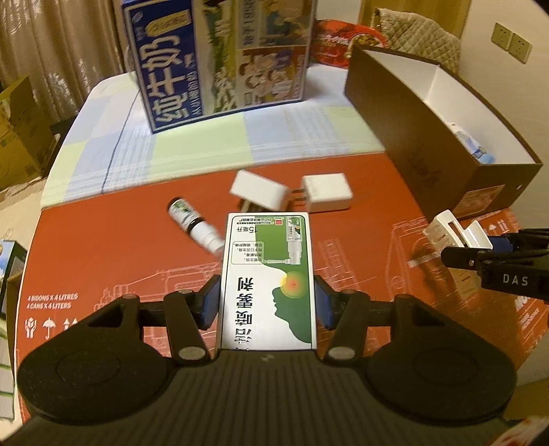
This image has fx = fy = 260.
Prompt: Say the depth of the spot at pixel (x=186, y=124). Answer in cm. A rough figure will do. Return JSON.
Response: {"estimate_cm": 39}

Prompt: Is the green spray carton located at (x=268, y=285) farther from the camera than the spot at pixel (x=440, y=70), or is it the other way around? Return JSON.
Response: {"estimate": "spot at pixel (x=440, y=70)"}

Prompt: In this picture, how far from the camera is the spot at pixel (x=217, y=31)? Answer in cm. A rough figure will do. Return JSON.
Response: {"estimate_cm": 28}

